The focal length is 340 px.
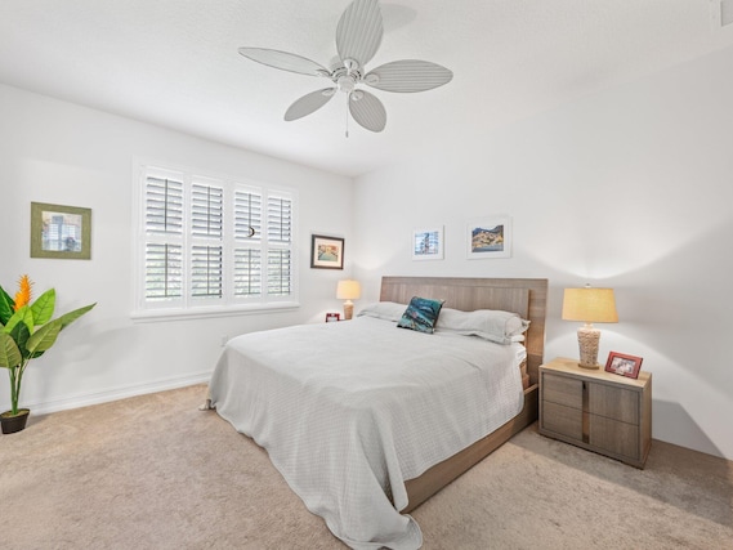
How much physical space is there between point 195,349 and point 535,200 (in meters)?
3.81

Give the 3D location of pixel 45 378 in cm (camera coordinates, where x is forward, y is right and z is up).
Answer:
(274, -275, -88)

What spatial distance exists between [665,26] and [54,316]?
4.92 metres

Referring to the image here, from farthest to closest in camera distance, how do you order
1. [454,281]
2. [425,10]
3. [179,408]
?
[454,281]
[179,408]
[425,10]

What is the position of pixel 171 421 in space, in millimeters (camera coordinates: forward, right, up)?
(2681, -1599, -1203)

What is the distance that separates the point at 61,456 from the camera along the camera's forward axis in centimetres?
212

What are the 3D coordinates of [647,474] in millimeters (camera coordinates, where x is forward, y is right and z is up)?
(2168, 1727, -1233)

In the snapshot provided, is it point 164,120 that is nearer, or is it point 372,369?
point 372,369

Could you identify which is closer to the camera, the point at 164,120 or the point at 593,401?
the point at 593,401

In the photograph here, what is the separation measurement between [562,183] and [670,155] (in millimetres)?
706

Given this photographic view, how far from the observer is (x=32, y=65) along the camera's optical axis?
2.32m

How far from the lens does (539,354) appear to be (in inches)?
120

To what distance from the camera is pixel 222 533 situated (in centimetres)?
156

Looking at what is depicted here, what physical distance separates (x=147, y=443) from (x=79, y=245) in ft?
6.17

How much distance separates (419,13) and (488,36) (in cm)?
50

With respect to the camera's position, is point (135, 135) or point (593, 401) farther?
point (135, 135)

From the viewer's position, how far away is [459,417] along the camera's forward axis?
2.07 meters

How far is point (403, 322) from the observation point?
3392 millimetres

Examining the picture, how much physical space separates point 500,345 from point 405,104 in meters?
2.21

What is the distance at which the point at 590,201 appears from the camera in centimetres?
293

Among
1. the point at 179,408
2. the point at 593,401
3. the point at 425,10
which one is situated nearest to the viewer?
the point at 425,10

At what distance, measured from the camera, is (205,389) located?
344 cm

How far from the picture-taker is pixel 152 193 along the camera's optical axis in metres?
3.33
